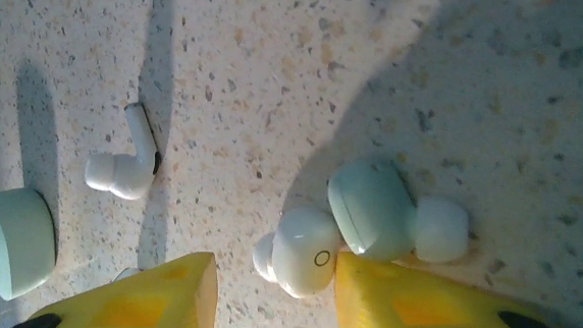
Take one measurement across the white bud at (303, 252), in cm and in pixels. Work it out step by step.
Physical size ≈ 2.2 cm
Edges: (294, 296), (313, 207)
Size in the image = √((313 − 294)² + (296 − 207)²) = 91 px
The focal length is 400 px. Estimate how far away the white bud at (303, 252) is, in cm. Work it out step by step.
Depth = focal length × physical size / size in the image = 400 × 2.2 / 91 = 9.7 cm
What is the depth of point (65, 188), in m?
0.19
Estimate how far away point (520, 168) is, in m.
0.07
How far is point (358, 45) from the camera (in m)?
0.08
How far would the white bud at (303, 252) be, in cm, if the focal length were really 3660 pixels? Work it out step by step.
Depth = focal length × physical size / size in the image = 3660 × 2.2 / 91 = 88.5 cm
